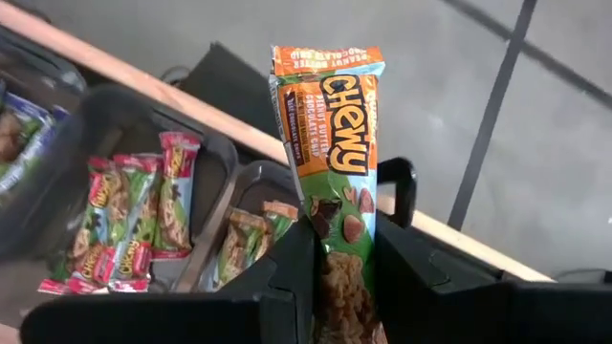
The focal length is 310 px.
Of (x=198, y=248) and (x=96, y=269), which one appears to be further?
(x=198, y=248)

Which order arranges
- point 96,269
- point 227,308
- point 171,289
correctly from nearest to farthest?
point 227,308, point 96,269, point 171,289

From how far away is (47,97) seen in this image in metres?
0.299

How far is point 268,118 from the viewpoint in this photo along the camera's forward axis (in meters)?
0.371

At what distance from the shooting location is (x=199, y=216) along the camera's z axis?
33.4 centimetres

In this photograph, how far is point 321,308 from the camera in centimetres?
9.1

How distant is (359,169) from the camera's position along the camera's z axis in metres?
0.101

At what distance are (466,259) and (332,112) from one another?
0.361m

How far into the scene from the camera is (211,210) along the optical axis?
339 millimetres

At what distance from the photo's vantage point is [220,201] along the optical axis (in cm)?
34.2

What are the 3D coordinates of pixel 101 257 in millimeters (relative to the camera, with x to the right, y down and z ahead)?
(-186, 75, 274)

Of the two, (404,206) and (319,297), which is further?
(404,206)

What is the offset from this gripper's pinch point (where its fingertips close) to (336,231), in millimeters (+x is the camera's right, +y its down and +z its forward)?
(-2, 0, -13)

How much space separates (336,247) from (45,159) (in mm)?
322

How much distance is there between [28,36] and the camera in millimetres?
284

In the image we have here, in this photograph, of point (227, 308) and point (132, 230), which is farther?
point (132, 230)

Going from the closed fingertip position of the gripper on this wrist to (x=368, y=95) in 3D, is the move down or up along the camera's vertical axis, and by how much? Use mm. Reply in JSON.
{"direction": "up", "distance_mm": 46}

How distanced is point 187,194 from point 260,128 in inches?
4.40

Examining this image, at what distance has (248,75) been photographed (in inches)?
14.80

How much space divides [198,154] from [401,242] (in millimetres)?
297

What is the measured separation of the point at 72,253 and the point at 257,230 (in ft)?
0.556

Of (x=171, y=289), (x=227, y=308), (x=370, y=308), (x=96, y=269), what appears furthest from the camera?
(x=171, y=289)

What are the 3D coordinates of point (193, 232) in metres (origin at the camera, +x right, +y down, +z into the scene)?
(-0.123, 0.063, 0.327)

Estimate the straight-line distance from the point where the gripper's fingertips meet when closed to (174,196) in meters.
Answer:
0.243

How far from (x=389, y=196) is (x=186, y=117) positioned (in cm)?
25.0

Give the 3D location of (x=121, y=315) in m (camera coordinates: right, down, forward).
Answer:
(-0.021, 0.016, 0.035)

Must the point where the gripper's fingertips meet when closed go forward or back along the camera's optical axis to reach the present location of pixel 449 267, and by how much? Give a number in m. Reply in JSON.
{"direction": "back", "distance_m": 0.043}
